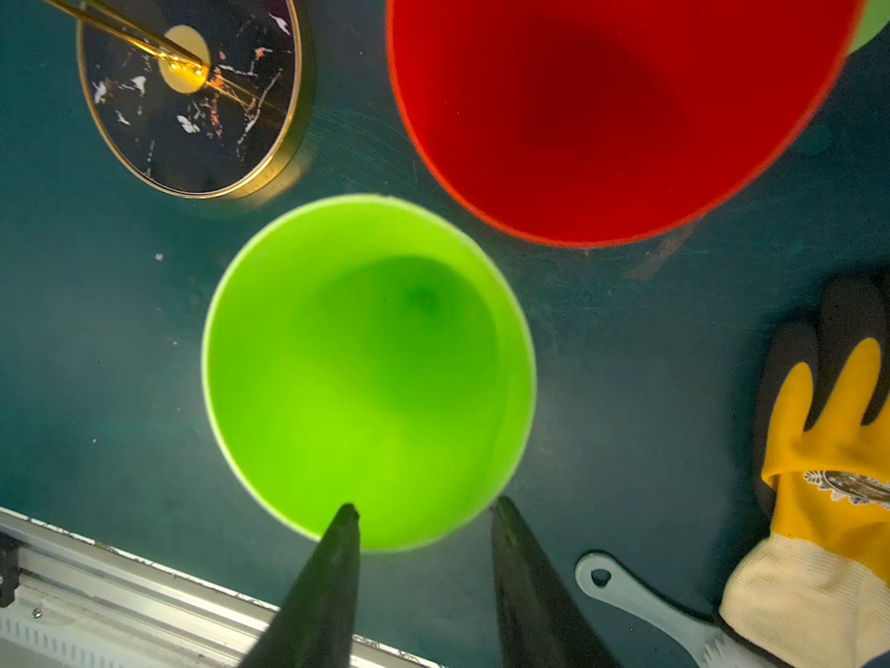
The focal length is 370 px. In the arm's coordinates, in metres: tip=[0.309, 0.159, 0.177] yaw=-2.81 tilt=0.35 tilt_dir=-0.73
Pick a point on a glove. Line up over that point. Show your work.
Glove: pixel (850, 439)
Where the gripper would land: (425, 472)
Error right in the picture ≈ 0.207 m
Error up in the picture ≈ -0.033 m, ignoring height (the point only appears above the landing spot because of the viewpoint)
Picture right, in the arm's axes = (cos(yaw), sin(yaw)) = (cos(-2.81), sin(-2.81)) = (-0.946, -0.326)
Picture up, in the arm's axes = (-sin(yaw), cos(yaw)) = (0.326, -0.946)
Move = error right × picture right + error up × picture up = 0.207 × (-0.946, -0.326) + (-0.033) × (0.326, -0.946) = (-0.207, -0.036) m
New position = tip + move = (0.309, 0.159) + (-0.207, -0.036) = (0.102, 0.123) m
Distance to move = √((-0.207)² + (-0.036)²) = 0.210 m
Already lined up (within 0.02 m)? 0.210 ≥ 0.02, so no
